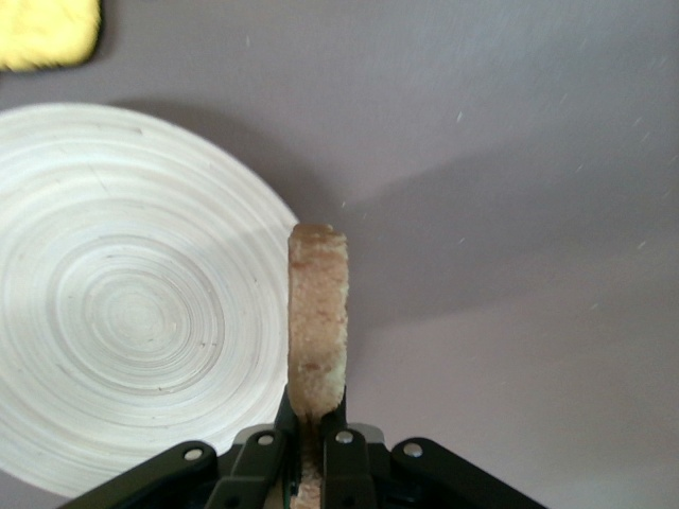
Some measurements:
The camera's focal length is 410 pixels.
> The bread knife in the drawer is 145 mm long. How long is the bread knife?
The bread knife is 145 mm long.
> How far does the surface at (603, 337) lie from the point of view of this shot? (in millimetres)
330
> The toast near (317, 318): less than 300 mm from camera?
Yes.
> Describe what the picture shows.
A black gripper holds a slice of bread on edge beside a round, whitish plate or board with a swirled pattern, on a grey surface with a fuzzy yellow item in the corner.
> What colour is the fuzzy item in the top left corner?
Yellow with a dark edge
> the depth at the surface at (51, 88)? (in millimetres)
267
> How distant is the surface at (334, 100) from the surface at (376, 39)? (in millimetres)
46
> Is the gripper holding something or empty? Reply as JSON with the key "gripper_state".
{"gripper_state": "holding something"}
